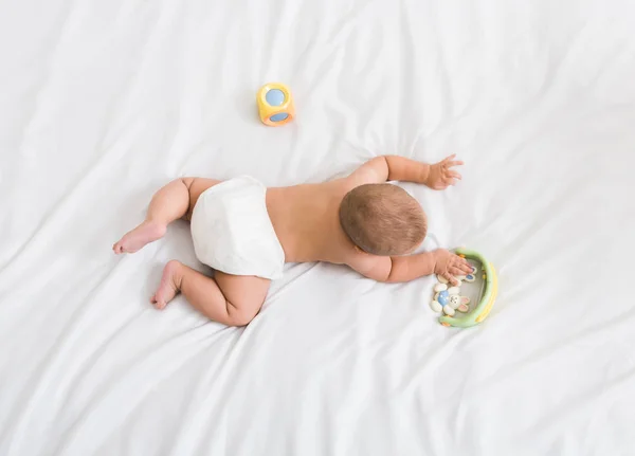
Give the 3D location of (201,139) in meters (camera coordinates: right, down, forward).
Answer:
(-0.27, -0.21, 1.36)

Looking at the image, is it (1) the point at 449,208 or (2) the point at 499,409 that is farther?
(1) the point at 449,208

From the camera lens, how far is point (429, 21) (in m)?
1.44

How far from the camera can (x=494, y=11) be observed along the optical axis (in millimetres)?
1447

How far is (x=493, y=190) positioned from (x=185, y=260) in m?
0.69

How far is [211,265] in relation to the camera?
119cm

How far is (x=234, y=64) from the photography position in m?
1.42

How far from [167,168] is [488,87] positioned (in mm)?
779

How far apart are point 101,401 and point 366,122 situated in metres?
0.83

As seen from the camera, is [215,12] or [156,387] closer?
[156,387]

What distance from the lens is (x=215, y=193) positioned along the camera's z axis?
3.96 ft

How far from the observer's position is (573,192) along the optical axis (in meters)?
1.24

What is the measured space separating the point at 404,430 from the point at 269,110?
2.42 ft

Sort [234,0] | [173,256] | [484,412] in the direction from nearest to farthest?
[484,412]
[173,256]
[234,0]

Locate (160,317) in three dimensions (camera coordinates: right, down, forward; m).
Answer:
(-0.32, 0.18, 1.17)

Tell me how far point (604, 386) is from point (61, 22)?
1.45 metres

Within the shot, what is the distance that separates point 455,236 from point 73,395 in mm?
832

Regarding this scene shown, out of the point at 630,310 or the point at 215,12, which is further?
the point at 215,12

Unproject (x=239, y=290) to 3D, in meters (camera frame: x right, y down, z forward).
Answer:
(-0.16, 0.13, 1.17)

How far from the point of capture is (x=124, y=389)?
1.09 meters

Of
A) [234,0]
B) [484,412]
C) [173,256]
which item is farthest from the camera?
[234,0]

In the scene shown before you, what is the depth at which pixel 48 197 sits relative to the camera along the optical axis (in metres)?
1.26

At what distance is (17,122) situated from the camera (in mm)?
1328
